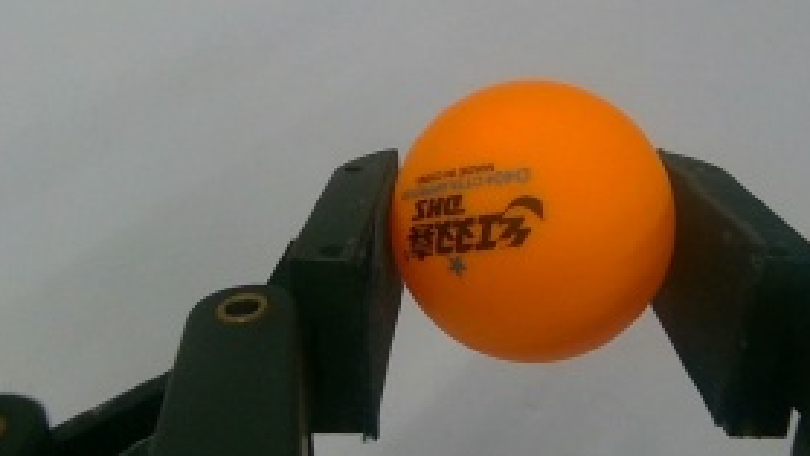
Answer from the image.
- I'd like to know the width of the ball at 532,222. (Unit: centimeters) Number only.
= 3.9
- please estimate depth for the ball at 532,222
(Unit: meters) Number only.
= 0.080
